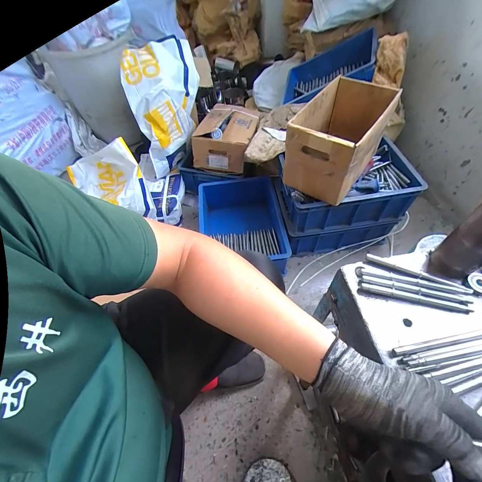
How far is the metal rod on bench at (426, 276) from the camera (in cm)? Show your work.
Edges: (366, 256), (473, 291)
Real size ~ 18.9 cm
Apparent size = sqrt((473 - 366)**2 + (291 - 256)**2) = 113 px
Focal length ~ 260 px
Distance = focal length * real size / apparent size = 260 * 18.9 / 113 = 43.5 cm
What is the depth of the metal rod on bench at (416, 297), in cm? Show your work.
Edges: (359, 286), (472, 312)
Real size ~ 18.7 cm
Apparent size = sqrt((472 - 359)**2 + (312 - 286)**2) = 116 px
Distance = focal length * real size / apparent size = 260 * 18.7 / 116 = 41.9 cm
